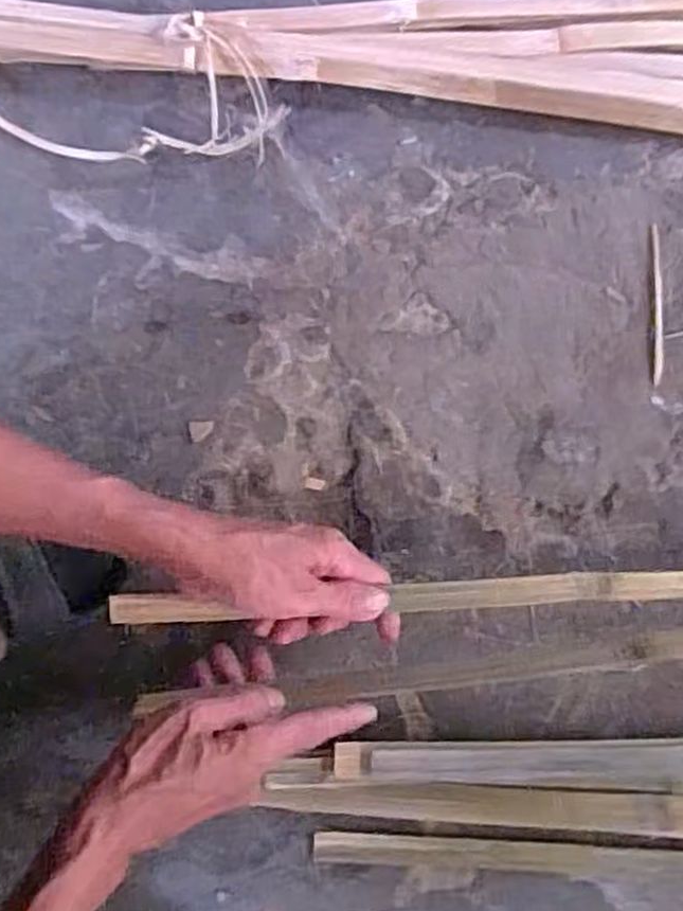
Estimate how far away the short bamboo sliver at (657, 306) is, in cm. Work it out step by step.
Edges: (657, 226), (658, 387)
Actual size: about 12.0 cm
Size in the image = sqrt((658 - 657)^2 + (387 - 226)^2) = 161 px
Focal length: about 820 px
Depth = focal length * actual size / size in the image = 820 * 12.0 / 161 = 61.1 cm
